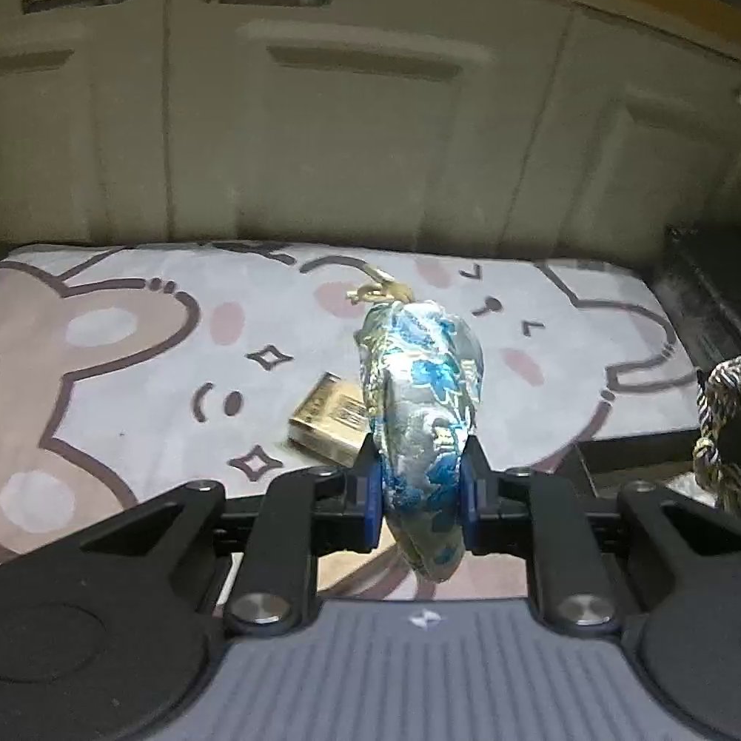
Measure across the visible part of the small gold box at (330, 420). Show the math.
Real size ≈ 6.1 cm
Edges: (314, 456), (350, 380)
Size in pixels = √((350 − 314)² + (456 − 380)²) = 84 px
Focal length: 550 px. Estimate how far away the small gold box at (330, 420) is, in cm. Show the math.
Depth = focal length × real size / size in pixels = 550 × 6.1 / 84 = 39.9 cm
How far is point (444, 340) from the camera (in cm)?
14.9
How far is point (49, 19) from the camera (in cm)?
34.3
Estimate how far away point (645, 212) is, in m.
0.613
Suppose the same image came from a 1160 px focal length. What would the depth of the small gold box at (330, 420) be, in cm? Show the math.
Depth = focal length × real size / size in pixels = 1160 × 6.1 / 84 = 84.2 cm
